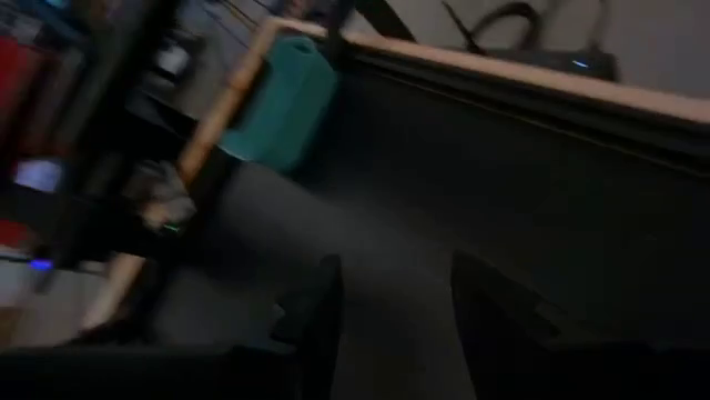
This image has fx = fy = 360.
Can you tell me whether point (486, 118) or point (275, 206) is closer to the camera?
point (486, 118)
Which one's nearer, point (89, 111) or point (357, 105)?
point (357, 105)
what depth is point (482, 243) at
260 mm
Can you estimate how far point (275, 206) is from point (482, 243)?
255 mm
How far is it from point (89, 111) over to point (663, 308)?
868 mm
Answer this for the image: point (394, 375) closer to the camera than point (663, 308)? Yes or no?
no
